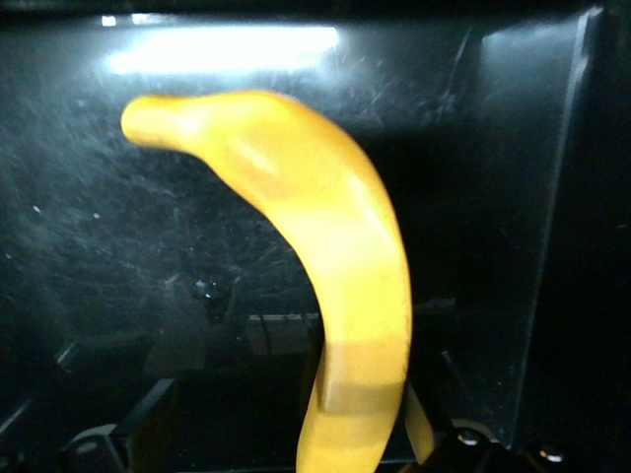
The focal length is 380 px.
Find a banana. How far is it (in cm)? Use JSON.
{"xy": [335, 287], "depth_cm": 12.5}
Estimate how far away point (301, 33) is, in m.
0.131
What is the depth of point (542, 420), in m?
0.174
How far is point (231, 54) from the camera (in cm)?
13.3
